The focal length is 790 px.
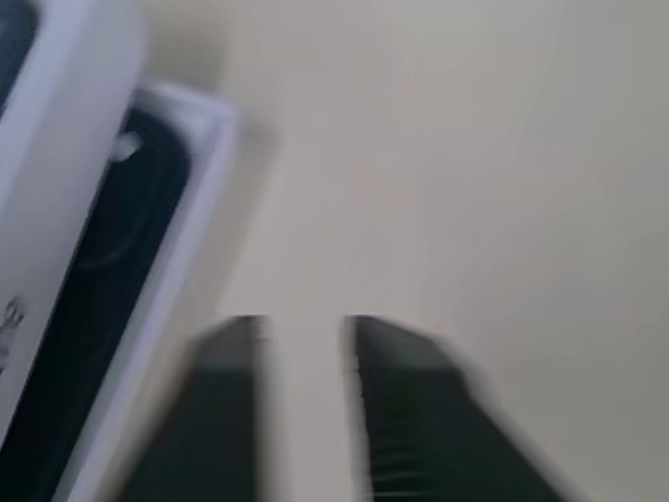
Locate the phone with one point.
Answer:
(98, 261)

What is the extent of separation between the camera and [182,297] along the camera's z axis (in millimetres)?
177

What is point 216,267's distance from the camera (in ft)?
0.599

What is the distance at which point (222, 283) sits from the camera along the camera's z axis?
0.181 m

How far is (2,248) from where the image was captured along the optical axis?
0.125m

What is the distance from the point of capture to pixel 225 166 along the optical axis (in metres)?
0.192

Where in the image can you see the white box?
[176,234]

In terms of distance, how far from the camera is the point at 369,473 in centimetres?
7.5

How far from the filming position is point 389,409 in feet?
0.255
